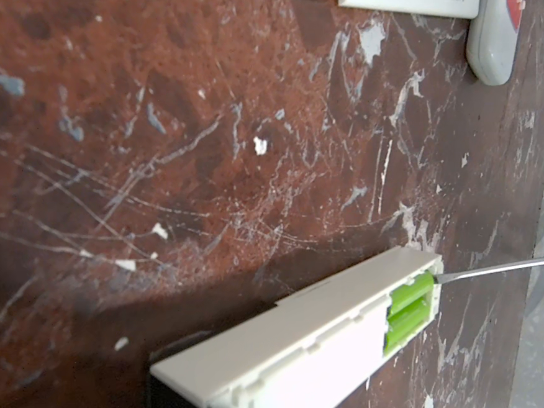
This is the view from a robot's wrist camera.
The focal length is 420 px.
[request] Where in the image do you see a white remote, and how far from the camera (in millimetres)?
[reply] 307,354, 113 mm
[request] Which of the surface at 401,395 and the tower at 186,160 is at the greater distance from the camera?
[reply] I don't see any tower in this image.
[request] What's the depth of the surface at 523,28 in this frame?
[reply] 397 mm
